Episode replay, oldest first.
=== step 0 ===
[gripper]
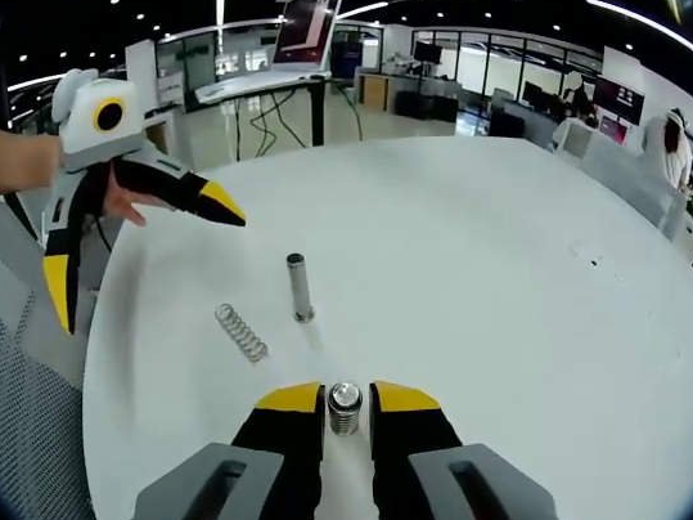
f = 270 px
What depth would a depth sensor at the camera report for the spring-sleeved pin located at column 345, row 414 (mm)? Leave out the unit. 109
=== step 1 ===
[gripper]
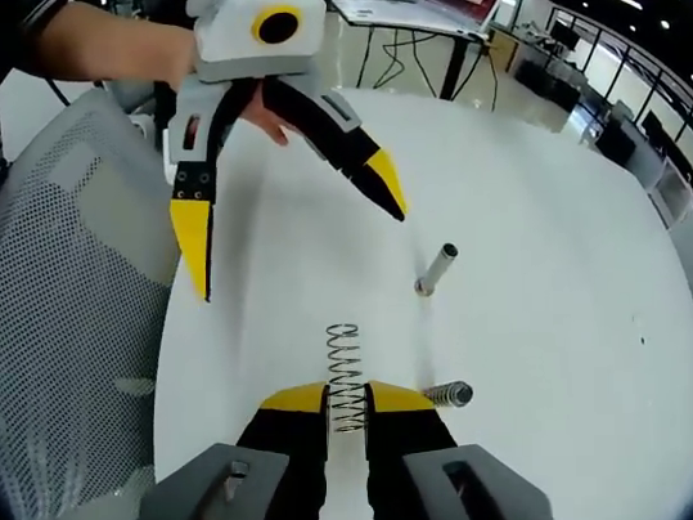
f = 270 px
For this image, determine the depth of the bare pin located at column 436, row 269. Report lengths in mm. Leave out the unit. 187
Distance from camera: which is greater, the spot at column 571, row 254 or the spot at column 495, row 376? spot at column 571, row 254
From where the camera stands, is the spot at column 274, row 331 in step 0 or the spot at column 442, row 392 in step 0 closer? spot at column 442, row 392 in step 0
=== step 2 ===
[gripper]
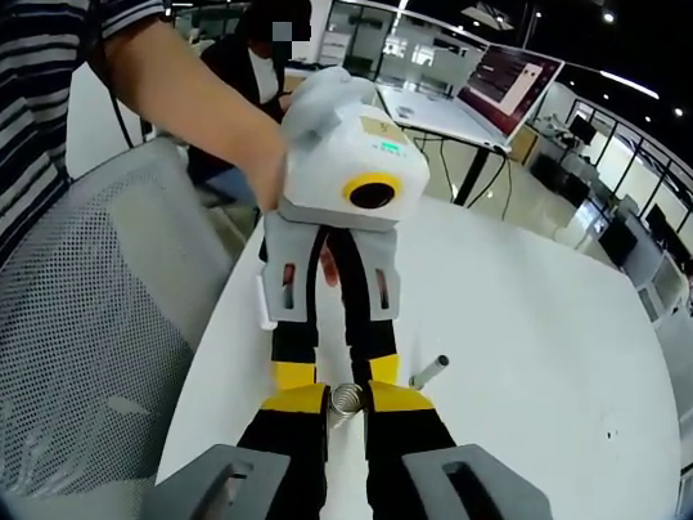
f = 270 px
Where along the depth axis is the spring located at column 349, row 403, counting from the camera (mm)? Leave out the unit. 114
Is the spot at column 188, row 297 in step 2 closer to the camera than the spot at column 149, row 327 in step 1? no
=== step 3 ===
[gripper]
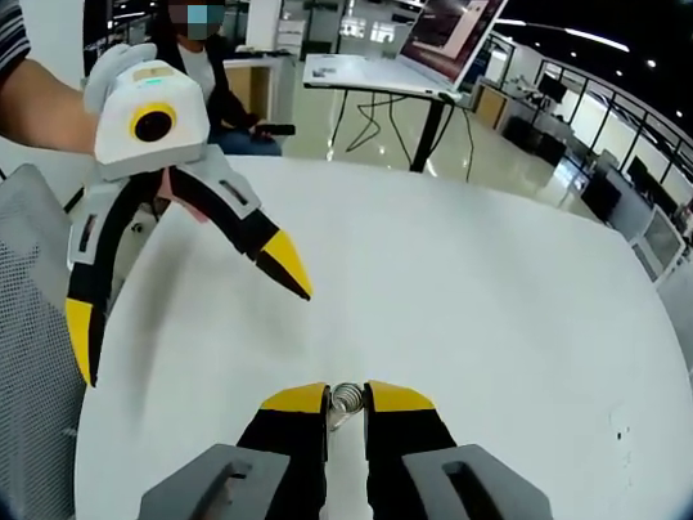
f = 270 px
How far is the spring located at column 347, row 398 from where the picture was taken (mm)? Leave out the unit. 114
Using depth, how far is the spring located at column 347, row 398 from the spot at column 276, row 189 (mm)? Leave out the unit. 301
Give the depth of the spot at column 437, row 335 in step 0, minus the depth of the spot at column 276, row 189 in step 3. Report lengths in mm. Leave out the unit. -158
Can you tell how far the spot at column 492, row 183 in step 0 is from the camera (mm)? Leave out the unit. 426
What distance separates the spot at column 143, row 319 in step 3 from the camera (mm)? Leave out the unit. 192
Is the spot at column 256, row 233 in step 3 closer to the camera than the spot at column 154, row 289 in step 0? yes
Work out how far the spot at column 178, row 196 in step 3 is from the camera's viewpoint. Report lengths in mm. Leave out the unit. 159
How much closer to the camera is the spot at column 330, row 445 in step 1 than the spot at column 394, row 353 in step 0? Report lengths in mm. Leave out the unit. 31
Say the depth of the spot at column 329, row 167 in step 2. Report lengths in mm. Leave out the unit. 119
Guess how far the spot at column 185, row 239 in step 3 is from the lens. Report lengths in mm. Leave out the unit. 266
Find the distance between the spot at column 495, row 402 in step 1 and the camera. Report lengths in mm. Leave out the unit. 171
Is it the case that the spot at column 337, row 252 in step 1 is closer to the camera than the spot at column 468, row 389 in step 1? no
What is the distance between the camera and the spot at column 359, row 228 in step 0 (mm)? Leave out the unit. 300
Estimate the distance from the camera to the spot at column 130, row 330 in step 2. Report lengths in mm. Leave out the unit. 170
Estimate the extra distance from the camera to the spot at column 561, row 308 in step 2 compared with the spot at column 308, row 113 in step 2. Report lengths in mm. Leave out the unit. 266
